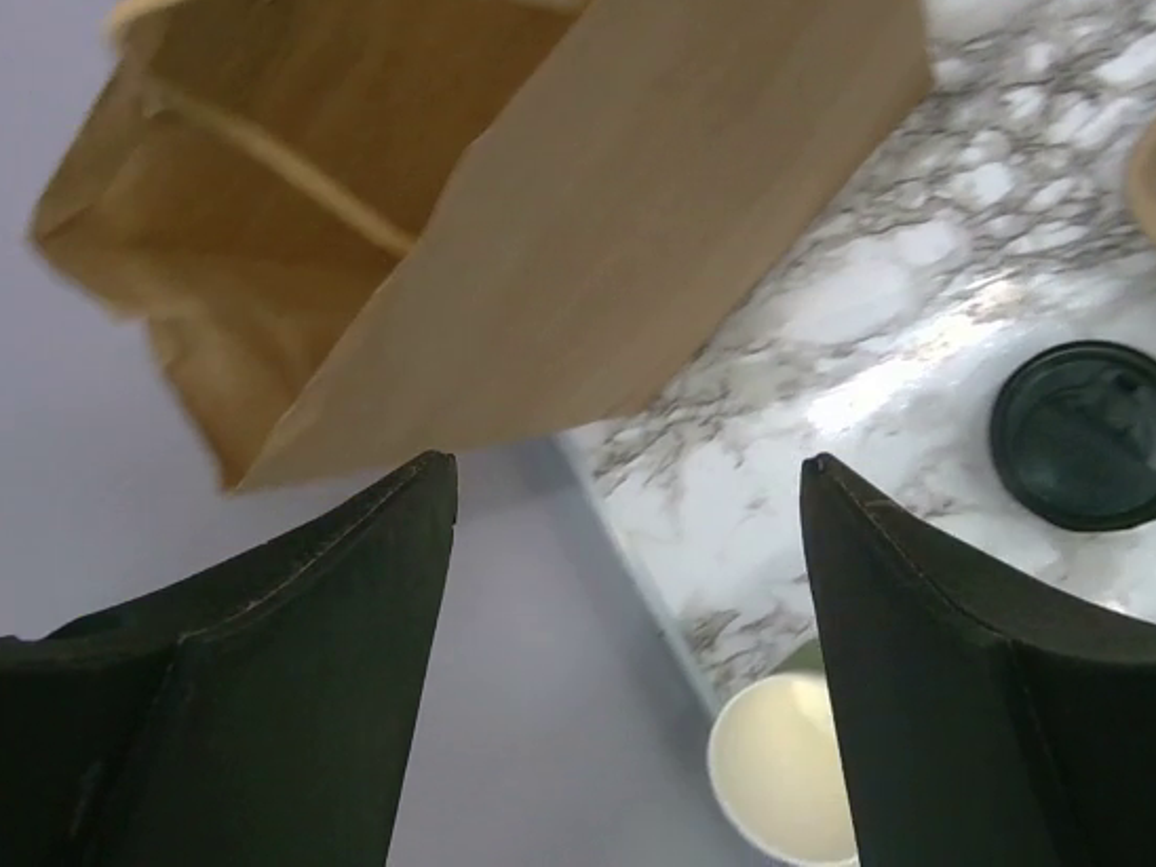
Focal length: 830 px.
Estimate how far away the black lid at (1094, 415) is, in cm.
39.7
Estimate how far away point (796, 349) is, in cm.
48.3
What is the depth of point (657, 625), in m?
0.533
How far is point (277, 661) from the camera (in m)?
0.081
